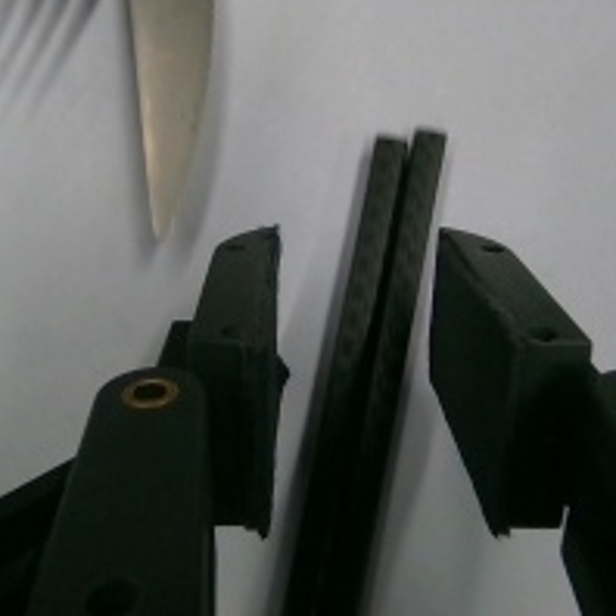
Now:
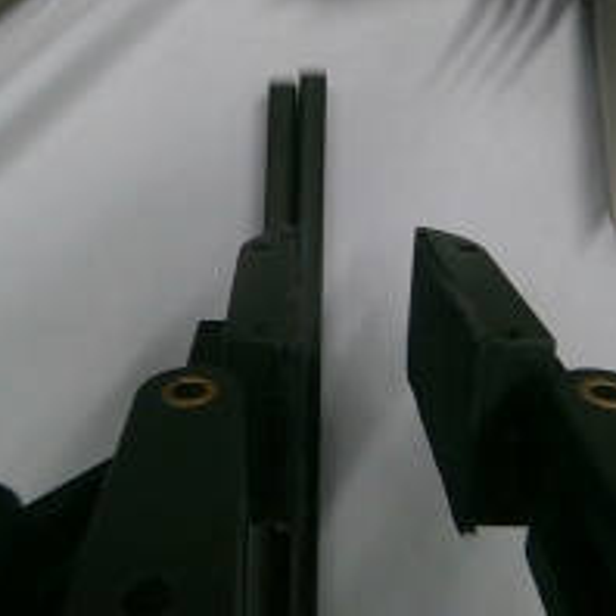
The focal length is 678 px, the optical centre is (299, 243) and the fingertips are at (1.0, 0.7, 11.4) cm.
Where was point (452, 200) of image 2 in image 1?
[2, 248]
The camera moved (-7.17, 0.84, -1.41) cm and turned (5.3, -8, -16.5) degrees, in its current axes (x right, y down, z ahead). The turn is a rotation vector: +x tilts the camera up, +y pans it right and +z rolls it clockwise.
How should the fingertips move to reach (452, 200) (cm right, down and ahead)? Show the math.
Same point in image 1: (2, 248)
Lens distortion: small
Corrected for the turn = (2, 248) rotated by (-5.3, 8, 16.5) degrees = (109, 241)
Parallax in x = 109 - 452 = -343 px
Pixels from centre = 109 - 299 = -190 px
Depth = (focal length × move right - pixels from centre × move ahead) / parallax = (678 × (-7.17) - (-190) × (-1.41)) / (-343) = (-4861.26 - 267.9) / (-343) = -5129.16 / (-343) = 15.0 cm
Right of the camera = (x - centre x) × depth / focal length = (452 - 299) × 15.0 / 678 = 3.4 cm
Down from the camera = (y - centre y) × depth / focal length = (200 - 243) × 15.0 / 678 = -1.0 cm
Offset = (right, down, depth) - fingertips = (3.4, -1.0, 15.0) - (1.0, 0.7, 11.4) = (2.4, -1.7, 3.6) cm
Between the fingers? no
